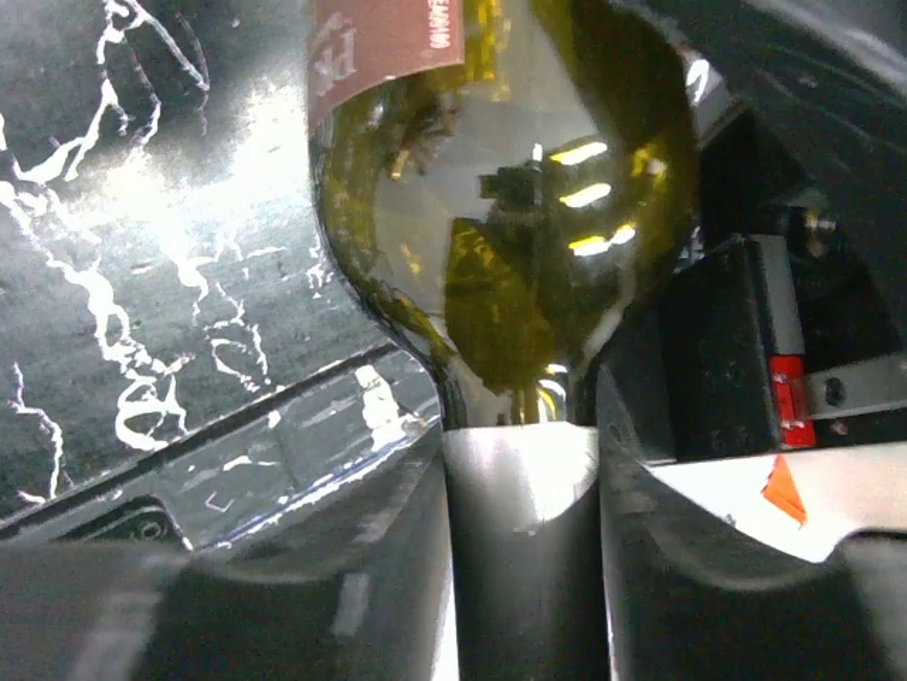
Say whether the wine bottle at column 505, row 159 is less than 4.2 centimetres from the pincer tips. no
